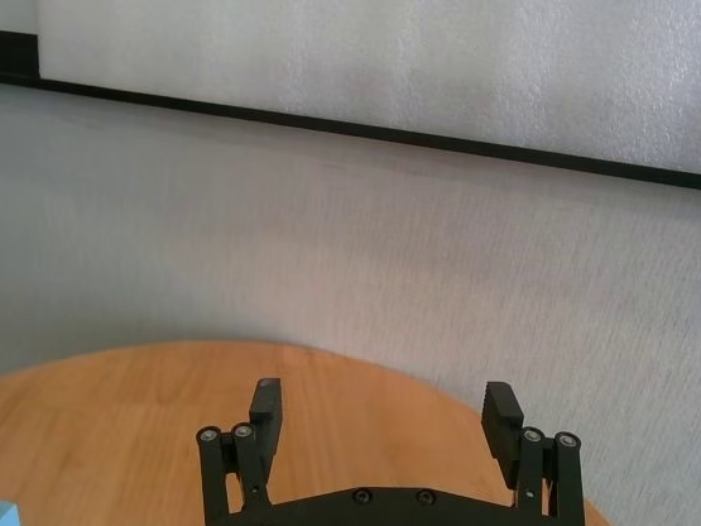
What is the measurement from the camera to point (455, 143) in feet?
1.367

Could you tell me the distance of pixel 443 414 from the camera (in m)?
0.470

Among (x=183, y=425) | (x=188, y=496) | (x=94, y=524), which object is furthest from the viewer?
(x=183, y=425)

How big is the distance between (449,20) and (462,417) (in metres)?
0.348

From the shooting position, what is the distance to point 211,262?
574 mm

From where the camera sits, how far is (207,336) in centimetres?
60.8

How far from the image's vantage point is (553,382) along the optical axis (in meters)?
0.484

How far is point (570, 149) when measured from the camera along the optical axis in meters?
0.395

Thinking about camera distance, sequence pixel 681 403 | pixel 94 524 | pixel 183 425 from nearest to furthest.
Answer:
pixel 94 524 → pixel 183 425 → pixel 681 403

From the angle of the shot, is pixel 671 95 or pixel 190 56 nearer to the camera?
pixel 671 95

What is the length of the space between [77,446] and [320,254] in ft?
0.900

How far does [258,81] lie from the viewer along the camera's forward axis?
45.7cm

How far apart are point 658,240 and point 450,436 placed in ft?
0.800

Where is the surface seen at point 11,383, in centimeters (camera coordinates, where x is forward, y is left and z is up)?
(44.2, 30.4, -10.8)

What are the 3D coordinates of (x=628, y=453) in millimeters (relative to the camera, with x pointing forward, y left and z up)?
(482, -270, -185)

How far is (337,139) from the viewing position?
48.0 centimetres

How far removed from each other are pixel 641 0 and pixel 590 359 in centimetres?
30.1

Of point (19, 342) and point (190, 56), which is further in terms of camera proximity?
point (19, 342)

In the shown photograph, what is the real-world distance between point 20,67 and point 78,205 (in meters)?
0.162

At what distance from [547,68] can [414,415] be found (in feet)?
1.039

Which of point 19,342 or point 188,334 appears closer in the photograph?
point 188,334

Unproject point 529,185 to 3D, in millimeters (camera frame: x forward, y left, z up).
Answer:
(437, -157, 68)

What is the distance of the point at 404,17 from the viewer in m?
0.405
